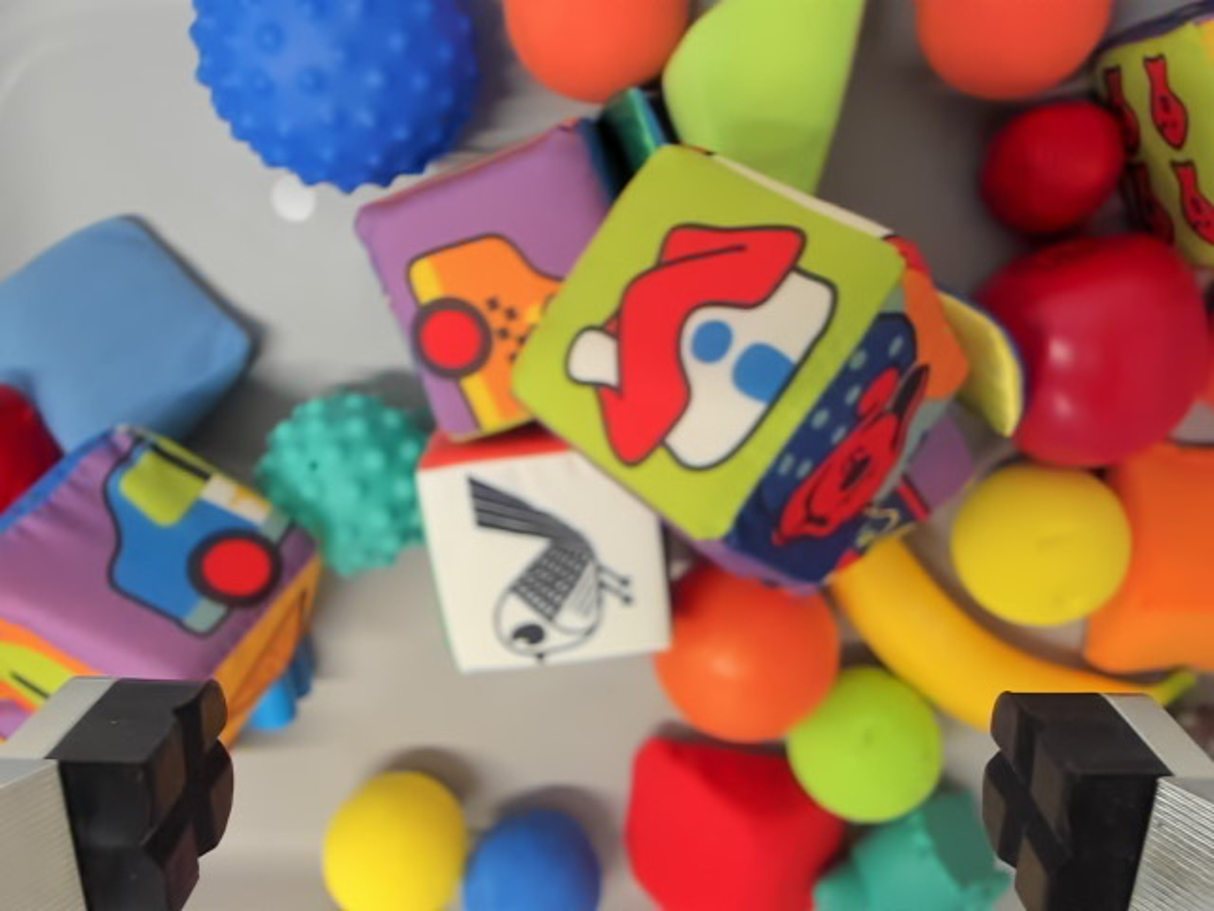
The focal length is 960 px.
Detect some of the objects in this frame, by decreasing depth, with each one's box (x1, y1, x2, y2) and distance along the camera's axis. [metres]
1. blue ball: [463, 810, 601, 911], 0.408 m
2. yellow ball: [324, 772, 469, 911], 0.400 m
3. yellow toy banana: [831, 539, 1195, 731], 0.374 m
4. lime green ball: [787, 666, 943, 824], 0.374 m
5. blue fabric cube: [0, 218, 252, 450], 0.348 m
6. yellow ball: [950, 465, 1132, 626], 0.348 m
7. orange ball: [654, 566, 840, 742], 0.348 m
8. teal spiky ball: [256, 393, 427, 575], 0.336 m
9. red toy apple: [0, 385, 61, 512], 0.335 m
10. white bird cube: [417, 429, 670, 672], 0.324 m
11. red toy apple: [983, 101, 1127, 233], 0.324 m
12. red toy apple: [979, 233, 1208, 467], 0.310 m
13. orange ball: [916, 0, 1113, 101], 0.304 m
14. orange ball: [505, 0, 690, 102], 0.296 m
15. blue ball: [190, 0, 480, 192], 0.279 m

